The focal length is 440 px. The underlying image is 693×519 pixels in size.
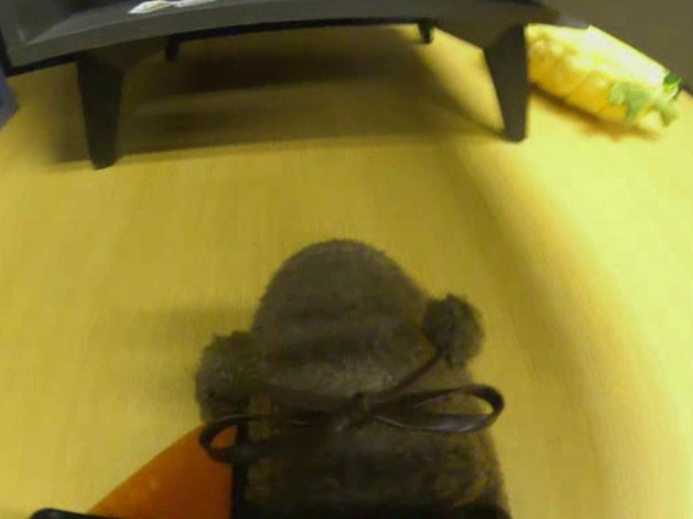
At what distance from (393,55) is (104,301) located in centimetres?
40.2

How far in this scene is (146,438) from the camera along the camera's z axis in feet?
0.540

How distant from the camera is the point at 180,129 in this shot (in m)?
0.346

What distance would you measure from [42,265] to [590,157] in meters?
0.402

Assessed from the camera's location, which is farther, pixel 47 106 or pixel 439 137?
pixel 47 106

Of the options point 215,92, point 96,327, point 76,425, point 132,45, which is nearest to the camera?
point 76,425

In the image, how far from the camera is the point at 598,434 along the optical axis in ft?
0.518

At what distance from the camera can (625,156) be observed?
0.980 ft

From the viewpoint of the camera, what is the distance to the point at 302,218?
0.260 metres

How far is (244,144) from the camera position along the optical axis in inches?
12.65

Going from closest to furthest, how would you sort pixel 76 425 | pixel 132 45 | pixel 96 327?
pixel 76 425
pixel 96 327
pixel 132 45

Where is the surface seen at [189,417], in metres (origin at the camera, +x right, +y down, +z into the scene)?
(-0.066, 0.081, 0.173)

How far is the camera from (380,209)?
0.262 metres

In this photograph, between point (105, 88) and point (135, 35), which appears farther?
point (105, 88)

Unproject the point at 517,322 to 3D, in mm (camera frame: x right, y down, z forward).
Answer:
(84, 36, 203)

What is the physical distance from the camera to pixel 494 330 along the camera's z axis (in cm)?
20.1

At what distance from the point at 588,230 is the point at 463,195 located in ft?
0.277

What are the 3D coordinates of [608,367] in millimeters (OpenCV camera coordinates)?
(129, 61, 181)

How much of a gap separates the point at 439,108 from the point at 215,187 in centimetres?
20.0

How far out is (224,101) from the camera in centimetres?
38.0

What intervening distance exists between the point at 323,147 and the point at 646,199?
0.803ft

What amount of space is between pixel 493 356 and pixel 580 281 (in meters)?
0.075

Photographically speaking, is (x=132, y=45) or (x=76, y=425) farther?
(x=132, y=45)
